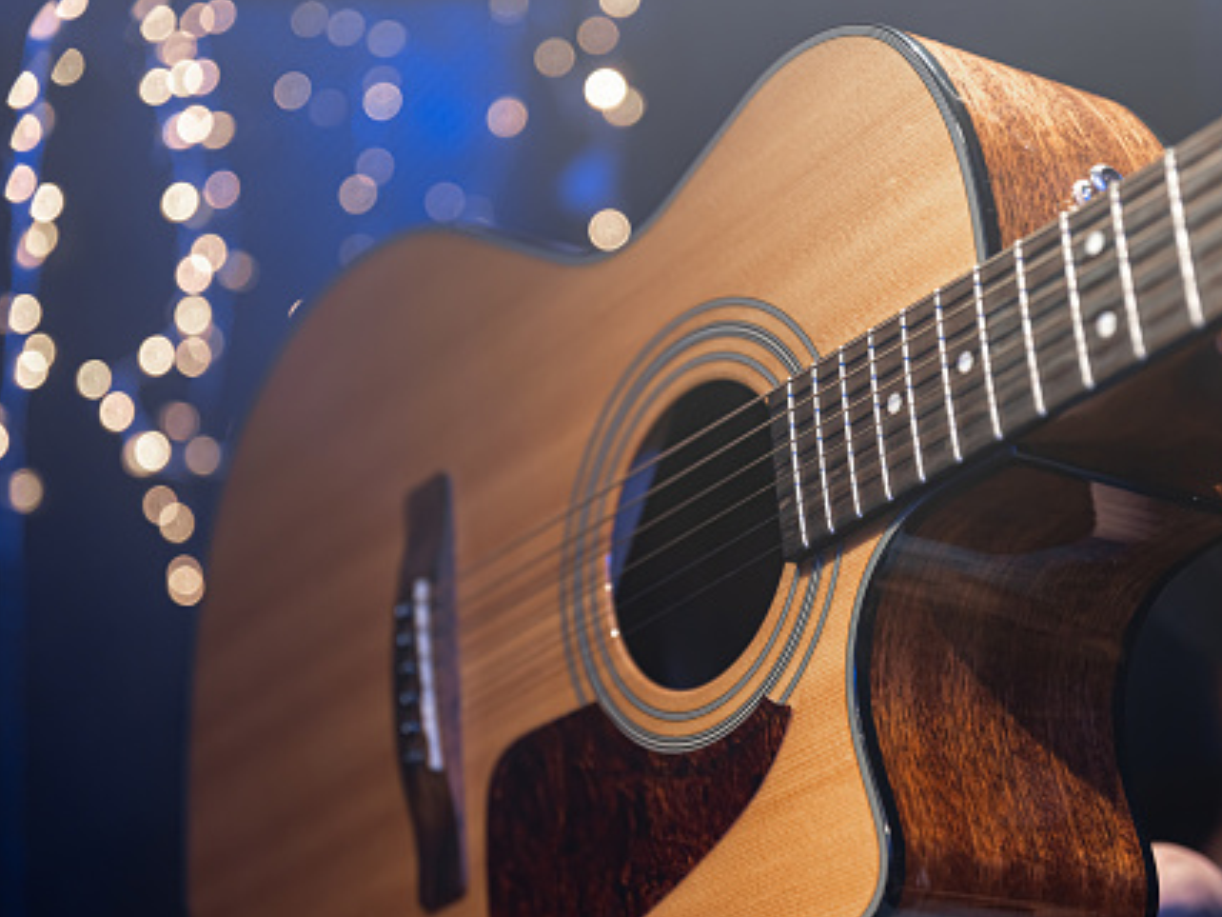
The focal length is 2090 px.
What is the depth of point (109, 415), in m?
1.034
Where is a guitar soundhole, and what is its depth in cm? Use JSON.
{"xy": [698, 538], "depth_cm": 70.8}
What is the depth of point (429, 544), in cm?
83.0
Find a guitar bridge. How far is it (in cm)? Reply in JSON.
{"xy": [432, 692], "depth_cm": 80.2}
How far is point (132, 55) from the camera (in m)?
1.071
